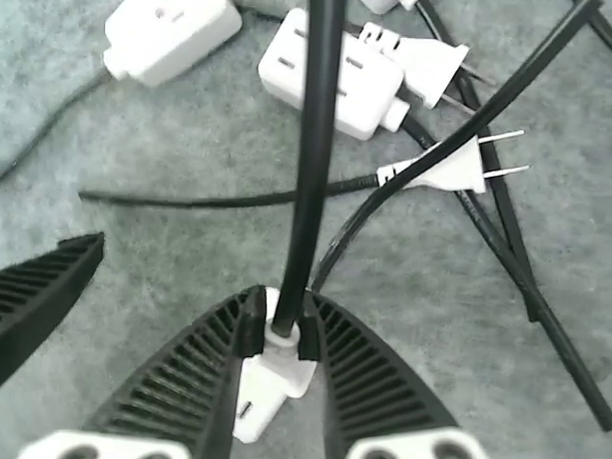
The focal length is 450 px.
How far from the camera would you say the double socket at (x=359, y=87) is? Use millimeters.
Looks like 163mm.

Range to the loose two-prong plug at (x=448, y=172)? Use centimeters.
Estimated at 16.4cm.

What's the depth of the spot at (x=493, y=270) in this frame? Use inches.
Roughly 6.7in.

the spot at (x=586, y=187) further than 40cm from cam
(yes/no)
no

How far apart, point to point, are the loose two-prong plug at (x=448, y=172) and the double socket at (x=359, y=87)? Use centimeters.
Around 4.4cm, point to point.

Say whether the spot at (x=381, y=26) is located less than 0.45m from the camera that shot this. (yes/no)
yes

